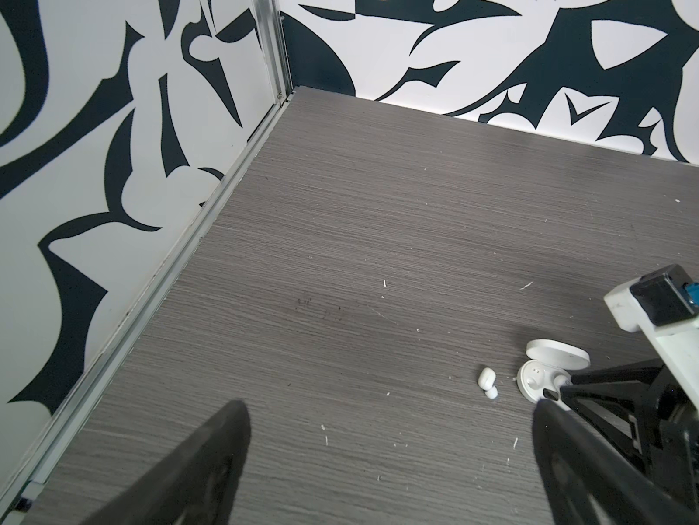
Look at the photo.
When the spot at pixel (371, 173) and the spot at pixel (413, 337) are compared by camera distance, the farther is the spot at pixel (371, 173).
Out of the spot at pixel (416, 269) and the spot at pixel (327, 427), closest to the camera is the spot at pixel (327, 427).
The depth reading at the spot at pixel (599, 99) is 48.1 centimeters.
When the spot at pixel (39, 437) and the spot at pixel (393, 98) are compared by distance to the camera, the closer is the spot at pixel (39, 437).
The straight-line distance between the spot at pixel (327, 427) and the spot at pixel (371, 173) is 34.3 centimeters.
